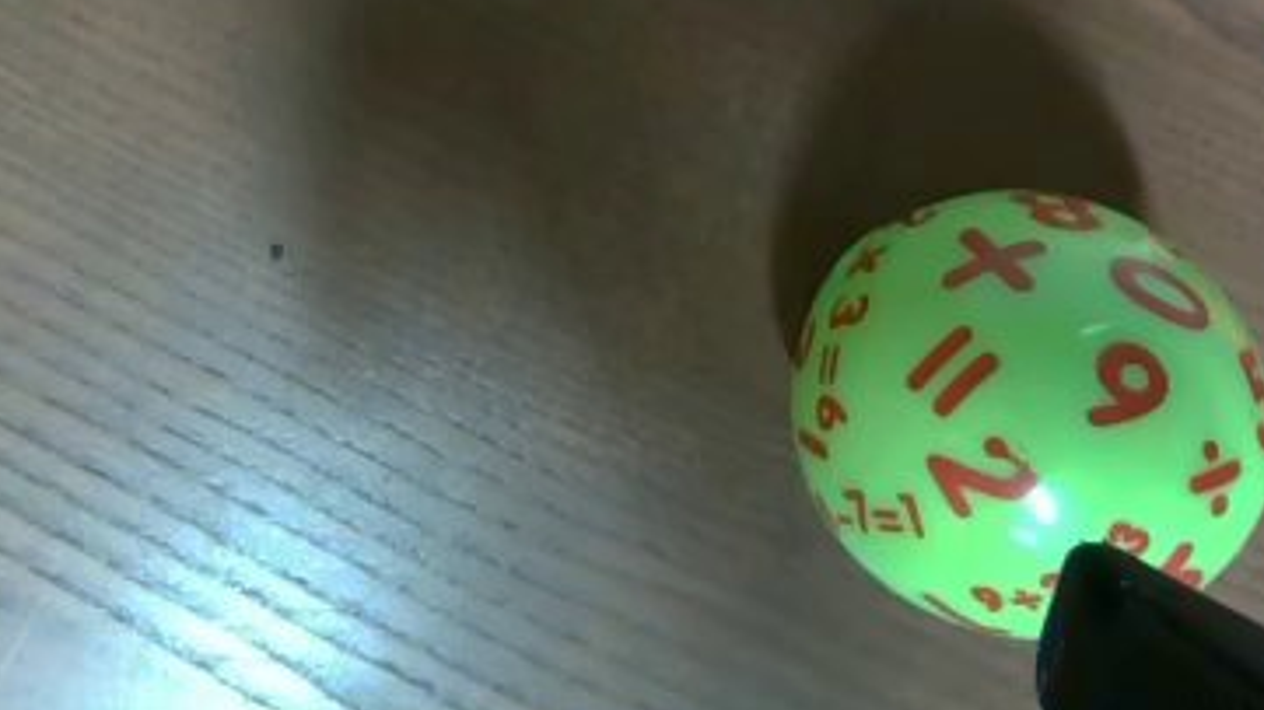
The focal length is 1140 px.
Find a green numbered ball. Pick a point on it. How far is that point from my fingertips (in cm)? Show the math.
Where the fingertips would meet: at (473, 606), depth ≈ 9.5 cm
Green numbered ball: at (1031, 382), depth ≈ 14.5 cm
Forward = object depth − fingertip depth = 14.5 − 9.5 = 5.0 cm
Right of the fingertips ≈ 7.1 cm
Down from the fingertips ≈ -1.1 cm
Straight-line distance = √(forward² + right² + down²) = √(5.0² + 7.1² + (-1.1)²) = 8.8 cm
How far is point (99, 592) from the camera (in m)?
0.206
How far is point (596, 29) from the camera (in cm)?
20.8
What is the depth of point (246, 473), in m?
0.206
